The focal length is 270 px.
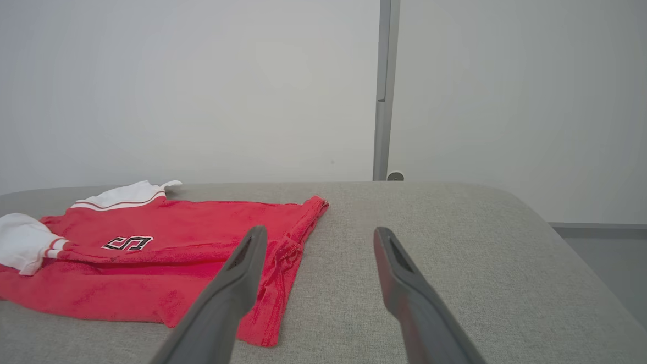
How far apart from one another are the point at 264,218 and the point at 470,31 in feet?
1.77

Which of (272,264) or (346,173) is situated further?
(346,173)

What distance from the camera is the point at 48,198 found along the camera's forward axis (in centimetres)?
47.2

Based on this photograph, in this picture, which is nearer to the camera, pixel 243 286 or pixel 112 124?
pixel 243 286

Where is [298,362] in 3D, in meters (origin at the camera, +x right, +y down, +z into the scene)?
(-0.019, 0.142, 0.209)

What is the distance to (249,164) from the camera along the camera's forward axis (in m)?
0.68

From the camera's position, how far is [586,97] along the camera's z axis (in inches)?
22.99

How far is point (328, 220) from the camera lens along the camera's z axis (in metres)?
0.36

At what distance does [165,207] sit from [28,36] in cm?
56.8

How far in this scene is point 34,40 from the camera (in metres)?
0.55

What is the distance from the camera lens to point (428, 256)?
0.991ft

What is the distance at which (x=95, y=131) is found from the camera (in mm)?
641

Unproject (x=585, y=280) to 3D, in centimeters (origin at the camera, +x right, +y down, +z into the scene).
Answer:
(27.2, 10.2, 27.3)

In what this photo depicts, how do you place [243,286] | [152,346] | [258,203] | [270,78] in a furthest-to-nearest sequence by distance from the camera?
[270,78] > [258,203] > [152,346] > [243,286]

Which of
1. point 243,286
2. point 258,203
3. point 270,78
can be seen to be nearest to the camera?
point 243,286

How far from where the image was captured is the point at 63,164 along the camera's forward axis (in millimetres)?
681

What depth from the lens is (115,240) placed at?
1.095ft

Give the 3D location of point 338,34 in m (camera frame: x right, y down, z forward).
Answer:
(0.031, -0.294, 0.543)

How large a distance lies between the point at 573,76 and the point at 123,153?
1052 millimetres

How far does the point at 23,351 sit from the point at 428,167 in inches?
28.78

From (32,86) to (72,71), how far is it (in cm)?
12.2

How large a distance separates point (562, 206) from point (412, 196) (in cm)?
59.5
